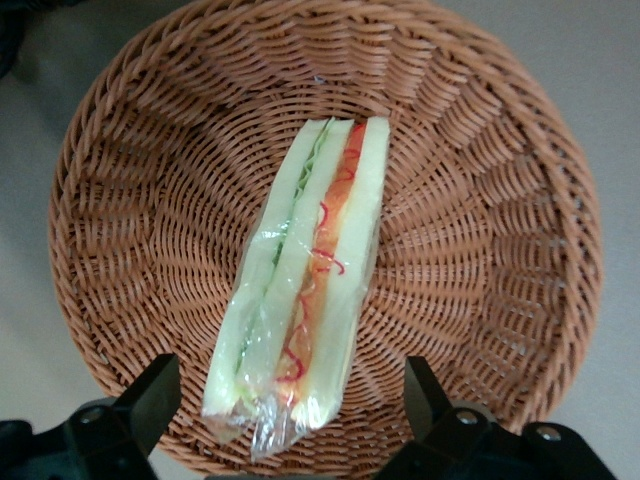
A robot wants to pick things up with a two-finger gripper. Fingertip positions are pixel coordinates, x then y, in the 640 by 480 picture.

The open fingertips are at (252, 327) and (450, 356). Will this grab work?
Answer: No

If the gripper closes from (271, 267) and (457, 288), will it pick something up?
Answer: No

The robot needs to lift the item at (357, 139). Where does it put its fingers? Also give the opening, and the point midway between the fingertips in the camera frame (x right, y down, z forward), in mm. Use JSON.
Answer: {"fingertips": [[213, 301], [379, 331]], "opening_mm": 69, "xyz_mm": [-12, 28, 155]}

